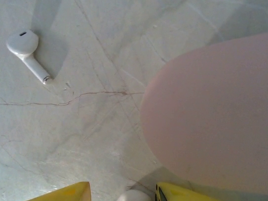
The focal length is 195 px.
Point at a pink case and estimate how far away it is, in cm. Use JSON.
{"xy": [216, 119], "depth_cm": 5.0}
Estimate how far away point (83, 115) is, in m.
0.106
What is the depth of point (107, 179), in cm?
10.8
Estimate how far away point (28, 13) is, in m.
0.108
